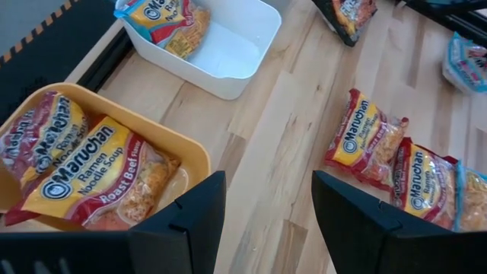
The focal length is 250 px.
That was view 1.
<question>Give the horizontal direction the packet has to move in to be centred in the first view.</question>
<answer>Left.</answer>
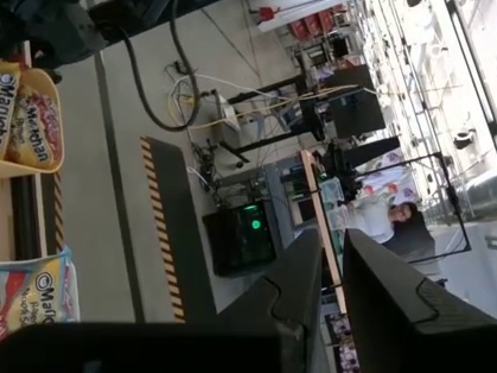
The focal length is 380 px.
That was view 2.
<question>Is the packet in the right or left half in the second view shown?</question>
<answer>Left.</answer>
